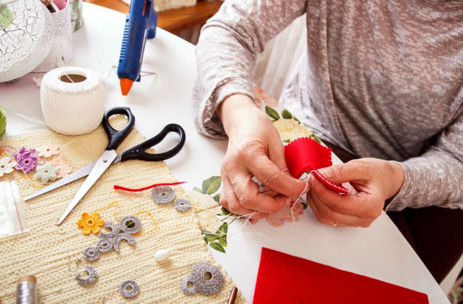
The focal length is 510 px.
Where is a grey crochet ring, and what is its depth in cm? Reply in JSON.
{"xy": [205, 283], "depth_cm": 53.4}
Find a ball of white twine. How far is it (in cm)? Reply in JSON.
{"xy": [72, 100], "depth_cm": 59.8}
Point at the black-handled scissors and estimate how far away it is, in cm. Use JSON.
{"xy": [114, 157], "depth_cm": 61.6}
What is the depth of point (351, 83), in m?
0.806
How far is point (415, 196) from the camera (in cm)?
69.7
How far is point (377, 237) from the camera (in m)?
0.641
